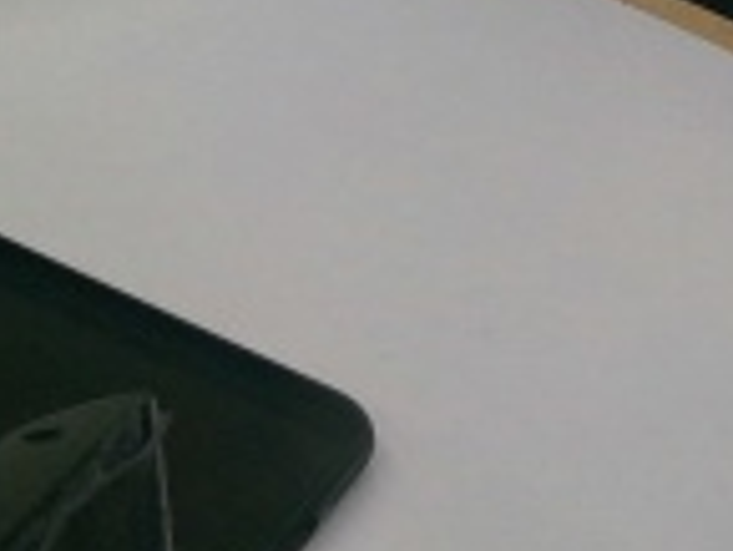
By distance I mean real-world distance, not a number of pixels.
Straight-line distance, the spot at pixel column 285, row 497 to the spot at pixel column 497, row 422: 0.056 metres.
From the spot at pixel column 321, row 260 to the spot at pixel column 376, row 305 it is 0.022 metres.
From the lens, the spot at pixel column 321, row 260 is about 0.292 metres away.
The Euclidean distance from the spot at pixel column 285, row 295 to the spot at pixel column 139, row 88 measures 0.111 metres.
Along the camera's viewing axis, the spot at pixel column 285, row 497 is 0.219 metres out.
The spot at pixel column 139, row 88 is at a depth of 0.355 metres.
